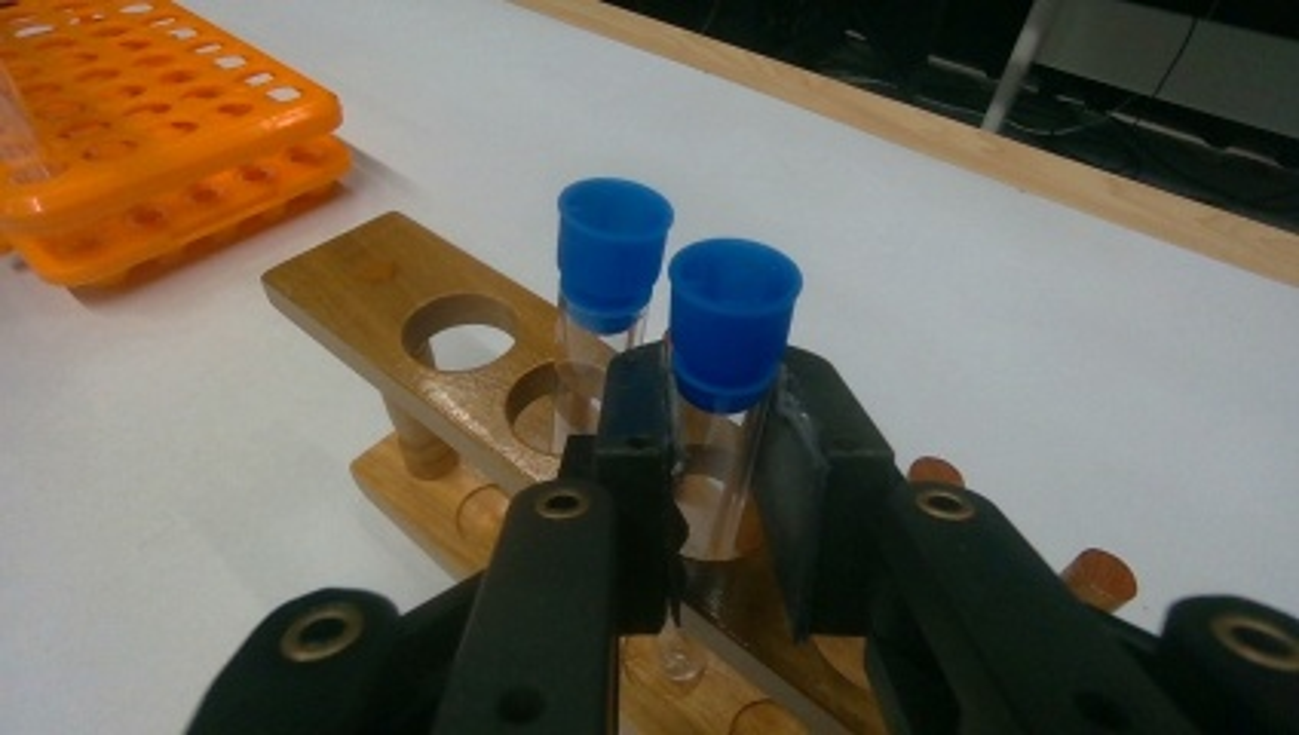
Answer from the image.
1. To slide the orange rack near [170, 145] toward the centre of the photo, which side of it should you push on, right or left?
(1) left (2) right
(1)
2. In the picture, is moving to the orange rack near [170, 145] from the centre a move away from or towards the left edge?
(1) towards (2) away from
(1)
